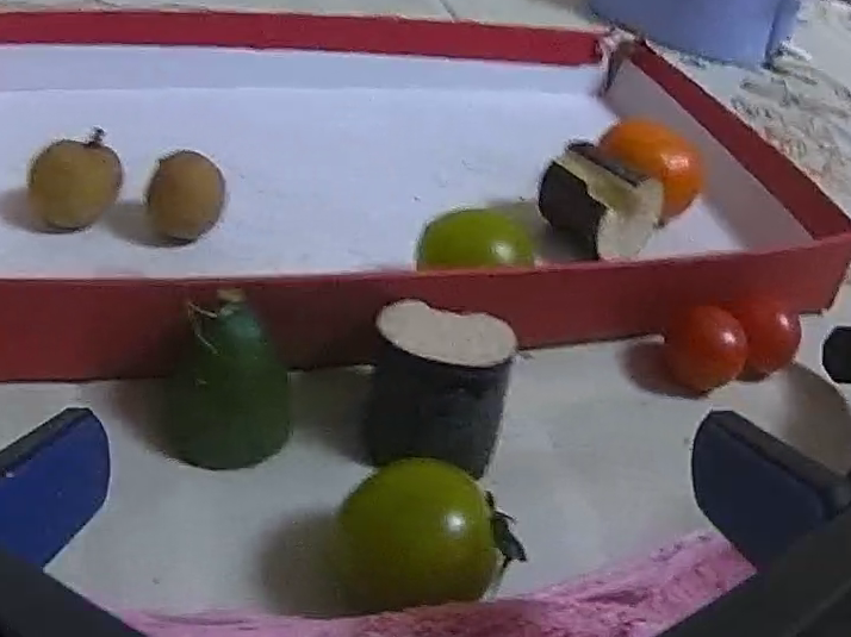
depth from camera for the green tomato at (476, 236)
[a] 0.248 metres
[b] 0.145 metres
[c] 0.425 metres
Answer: a
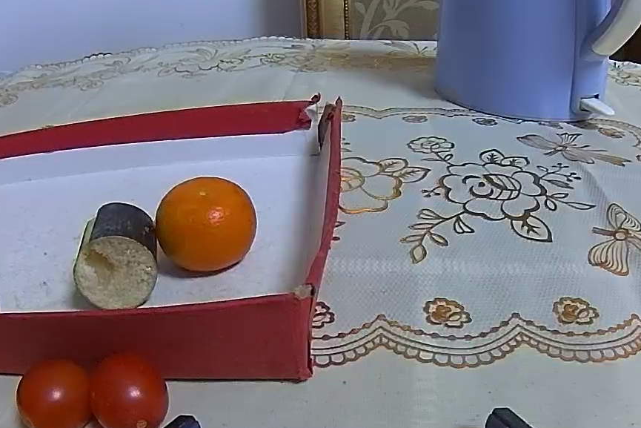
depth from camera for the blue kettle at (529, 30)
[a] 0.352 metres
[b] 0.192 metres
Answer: a
